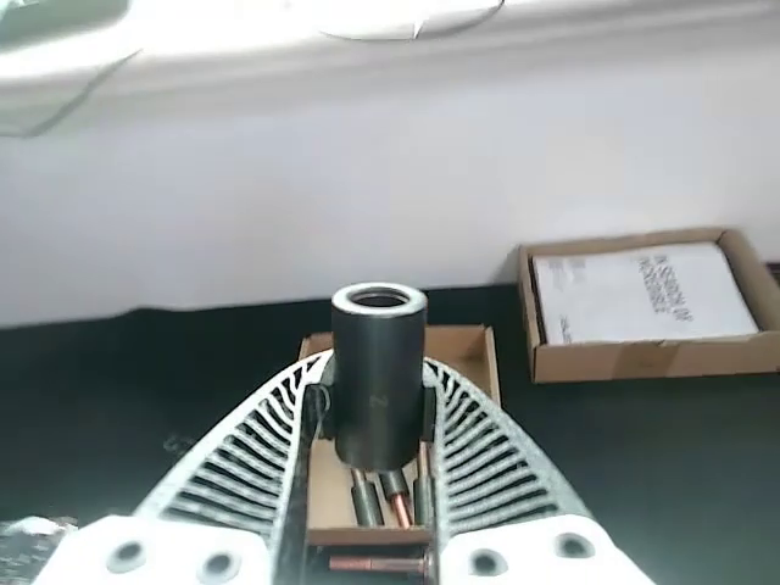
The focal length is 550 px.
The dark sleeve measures 1.9cm across.
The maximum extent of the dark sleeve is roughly 4.1cm.
